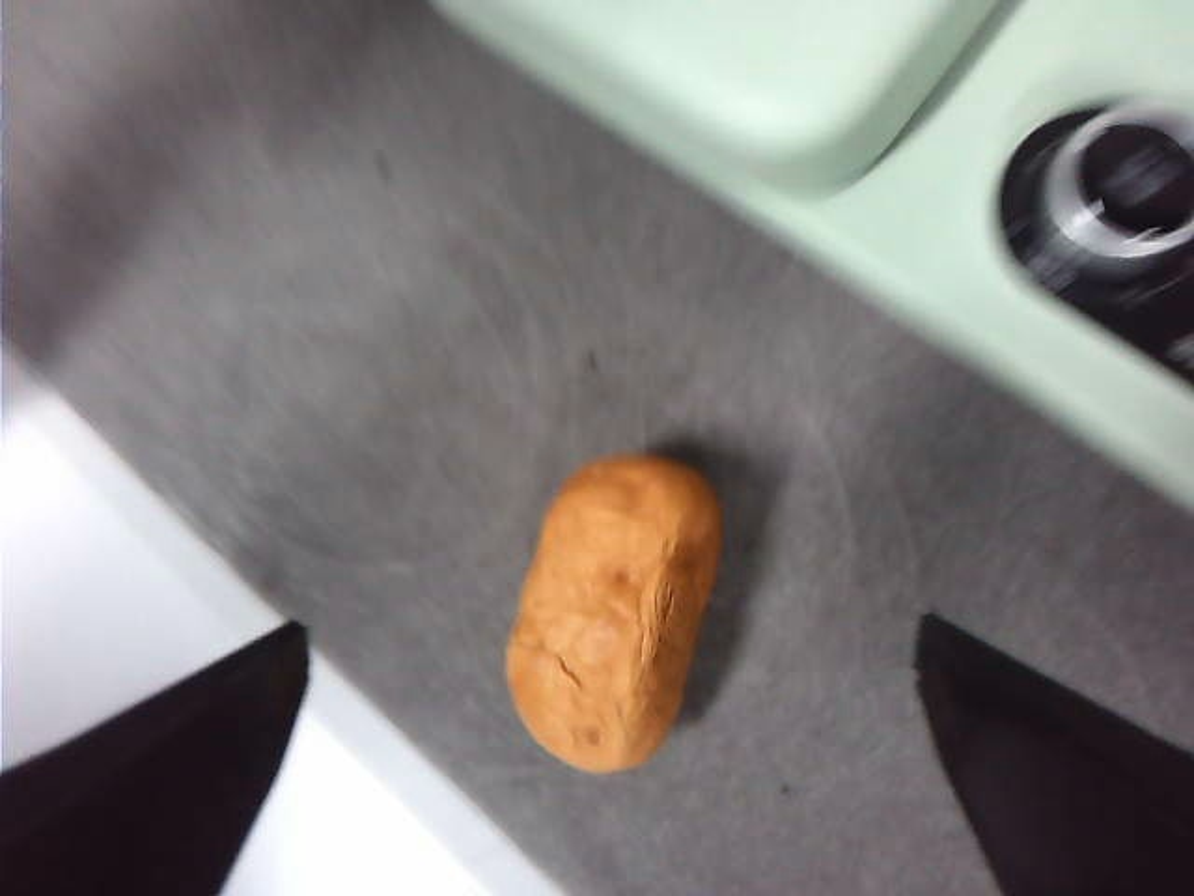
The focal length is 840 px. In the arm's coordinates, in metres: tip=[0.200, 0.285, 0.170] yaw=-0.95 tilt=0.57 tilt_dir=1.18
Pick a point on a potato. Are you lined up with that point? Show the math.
Potato: pixel (624, 568)
Where the gripper would land: (765, 589)
Offset right in the picture ≈ -0.030 m
Offset up in the picture ≈ 0.008 m
Picture right, in the arm's axes = (cos(yaw), sin(yaw)) = (cos(-0.95), sin(-0.95)) = (0.582, -0.813)
Picture up, in the arm's axes = (-sin(yaw), cos(yaw)) = (0.813, 0.582)
Move = offset right × picture right + offset up × picture up = -0.030 × (0.582, -0.813) + 0.008 × (0.813, 0.582) = (-0.011, 0.029) m
Goal = tip + move = (0.200, 0.285) + (-0.011, 0.029) = (0.189, 0.314) m
Length of the move = √((-0.011)² + 0.029²) = 0.031 m
Lined up (within 0.02 m)? 0.031 ≥ 0.02, so no
